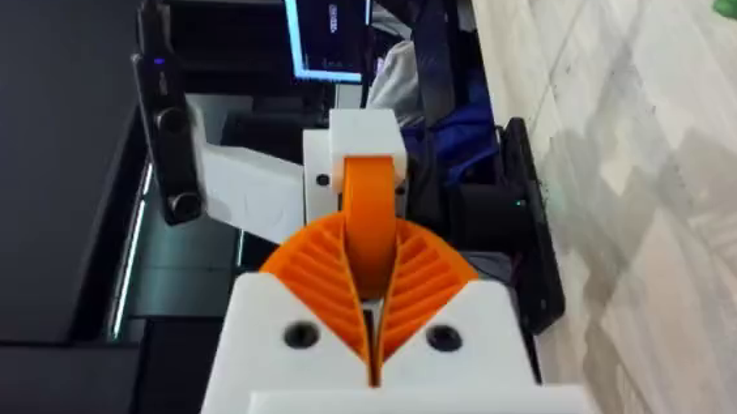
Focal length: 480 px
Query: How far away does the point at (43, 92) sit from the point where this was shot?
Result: 205.8 centimetres
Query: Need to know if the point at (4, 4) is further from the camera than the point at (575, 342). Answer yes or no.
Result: yes
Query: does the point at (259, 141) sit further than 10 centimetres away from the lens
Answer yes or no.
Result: yes
